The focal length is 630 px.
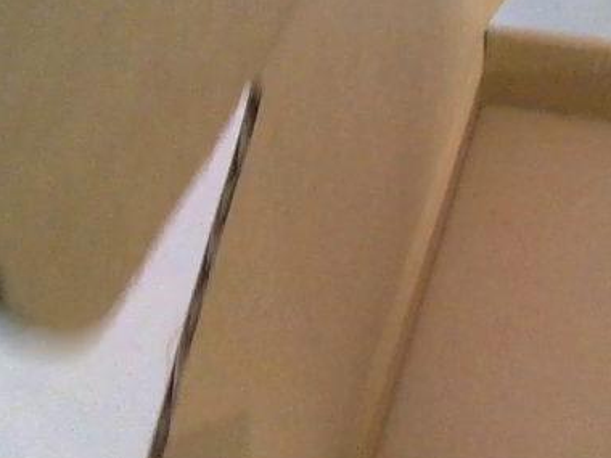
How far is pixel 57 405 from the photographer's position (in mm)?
299

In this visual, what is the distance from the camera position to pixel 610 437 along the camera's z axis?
248 mm

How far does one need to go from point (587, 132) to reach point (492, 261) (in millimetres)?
114

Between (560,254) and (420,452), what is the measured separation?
0.129m

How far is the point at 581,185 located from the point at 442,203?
0.082 metres

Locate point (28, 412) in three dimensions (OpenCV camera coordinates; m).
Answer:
(-0.126, 0.084, 0.299)

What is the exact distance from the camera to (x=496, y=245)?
32.3 centimetres

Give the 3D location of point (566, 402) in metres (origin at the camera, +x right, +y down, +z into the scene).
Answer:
(0.115, 0.076, 0.262)

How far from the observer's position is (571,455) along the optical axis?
24.6 centimetres

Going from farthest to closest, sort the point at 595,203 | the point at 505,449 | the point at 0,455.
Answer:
the point at 595,203 > the point at 0,455 > the point at 505,449

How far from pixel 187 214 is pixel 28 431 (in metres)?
0.136

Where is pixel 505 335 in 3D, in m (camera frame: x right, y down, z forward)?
(0.094, 0.050, 0.287)

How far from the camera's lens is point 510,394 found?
268mm

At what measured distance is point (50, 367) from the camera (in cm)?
31.3

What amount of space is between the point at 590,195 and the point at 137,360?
0.253 m

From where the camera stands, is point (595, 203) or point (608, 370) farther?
point (595, 203)

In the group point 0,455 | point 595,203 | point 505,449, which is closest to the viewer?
point 505,449

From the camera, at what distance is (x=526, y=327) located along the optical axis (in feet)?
0.949

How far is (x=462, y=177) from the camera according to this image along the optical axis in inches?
14.00

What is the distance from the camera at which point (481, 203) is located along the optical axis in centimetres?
34.2

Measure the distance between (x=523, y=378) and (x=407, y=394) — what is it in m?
0.053

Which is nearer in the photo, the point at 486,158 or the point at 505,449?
the point at 505,449
